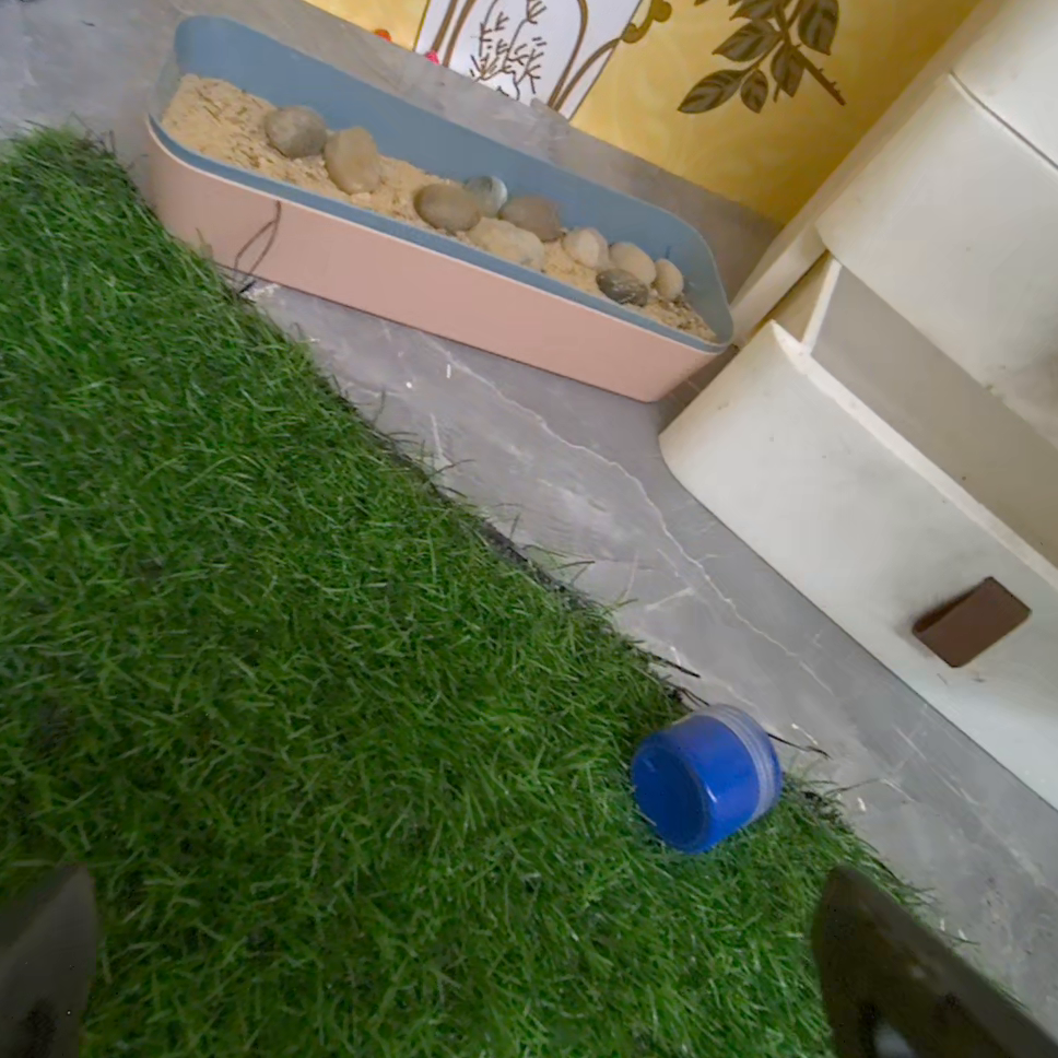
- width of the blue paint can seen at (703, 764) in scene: 4.4 centimeters.
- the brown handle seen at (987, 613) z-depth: 29.2 centimeters.
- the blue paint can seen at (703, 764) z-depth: 21.5 centimeters.
